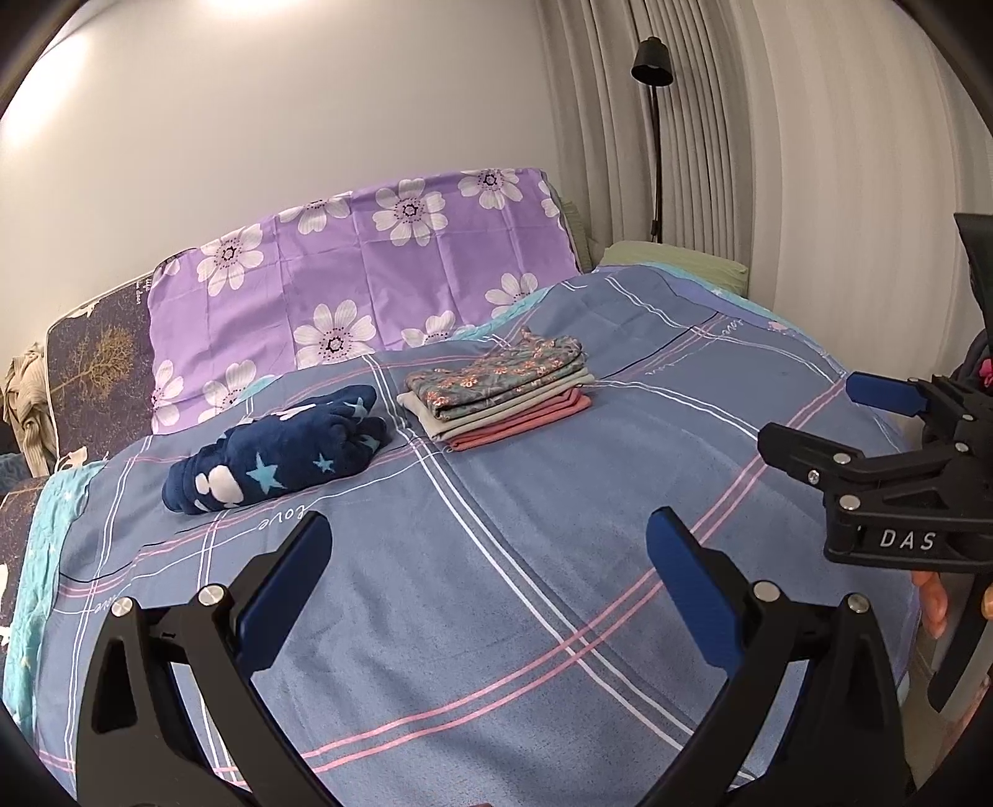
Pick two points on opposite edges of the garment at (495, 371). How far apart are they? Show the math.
Real size ≈ 23.5 cm
Opposite edges: (422, 401), (576, 340)
Size in pixels = √((576 - 422)² + (401 - 340)²) = 166 px
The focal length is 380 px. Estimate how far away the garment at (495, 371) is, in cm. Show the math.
Distance from the camera = focal length × real size / size in pixels = 380 × 23.5 / 166 = 53.8 cm
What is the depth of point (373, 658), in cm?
27.2
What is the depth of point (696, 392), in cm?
55.5
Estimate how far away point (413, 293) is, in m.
1.09
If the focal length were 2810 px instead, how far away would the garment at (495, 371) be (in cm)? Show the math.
Distance from the camera = focal length × real size / size in pixels = 2810 × 23.5 / 166 = 397.8 cm
